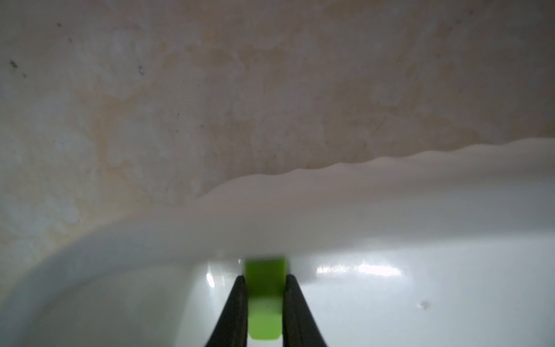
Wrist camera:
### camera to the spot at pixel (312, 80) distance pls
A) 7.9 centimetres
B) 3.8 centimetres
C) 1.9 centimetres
A) 7.9 centimetres

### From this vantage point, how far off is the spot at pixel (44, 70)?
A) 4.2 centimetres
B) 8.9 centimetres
B) 8.9 centimetres

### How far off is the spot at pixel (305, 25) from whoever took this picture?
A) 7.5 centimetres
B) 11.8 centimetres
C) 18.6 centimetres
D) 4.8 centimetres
A) 7.5 centimetres

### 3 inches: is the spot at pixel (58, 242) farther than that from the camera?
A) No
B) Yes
B) Yes

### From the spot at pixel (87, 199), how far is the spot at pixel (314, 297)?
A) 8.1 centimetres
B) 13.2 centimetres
B) 13.2 centimetres

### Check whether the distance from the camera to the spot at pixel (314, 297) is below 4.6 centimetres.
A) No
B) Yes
A) No

